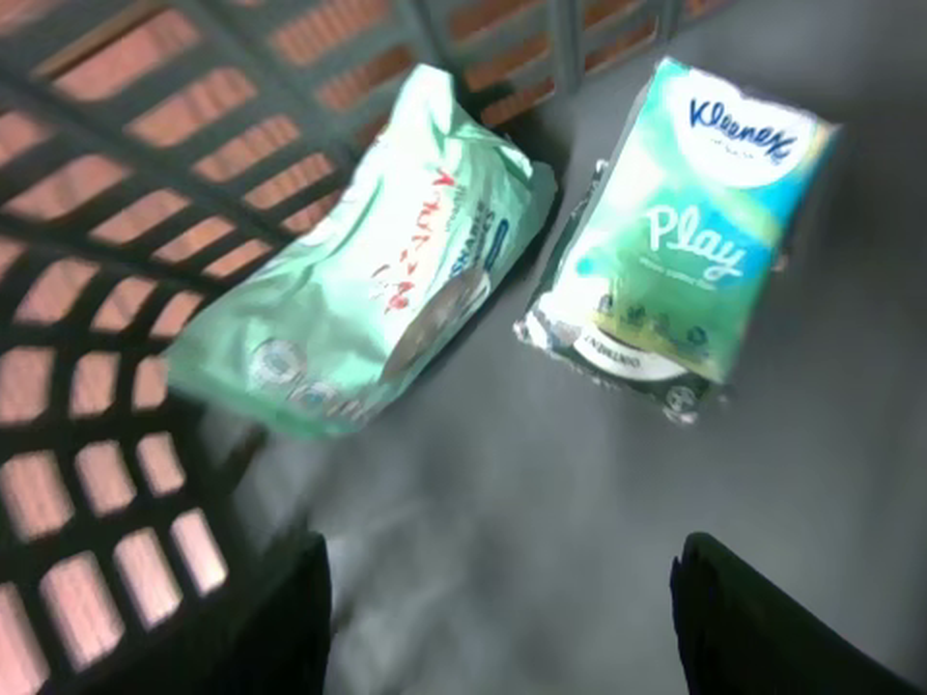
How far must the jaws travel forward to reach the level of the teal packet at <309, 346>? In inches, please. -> 3.5 in
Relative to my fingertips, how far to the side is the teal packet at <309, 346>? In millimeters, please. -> 52 mm left
